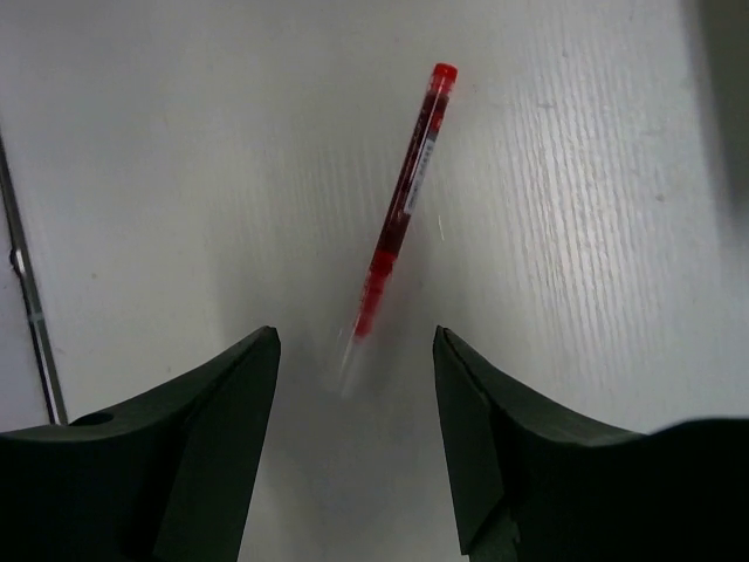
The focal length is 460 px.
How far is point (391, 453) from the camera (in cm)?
20.4
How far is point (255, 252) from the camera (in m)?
0.206
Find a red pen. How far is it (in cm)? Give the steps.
Location: (446, 73)
Edges: (355, 349), (447, 65)
Size in the image = sqrt((447 - 355)**2 + (349 - 65)**2) = 299 px
Actual size ~ 12.1 cm
Distance from the camera = focal length * actual size / size in the image = 460 * 12.1 / 299 = 18.6 cm
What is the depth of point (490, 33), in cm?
17.5
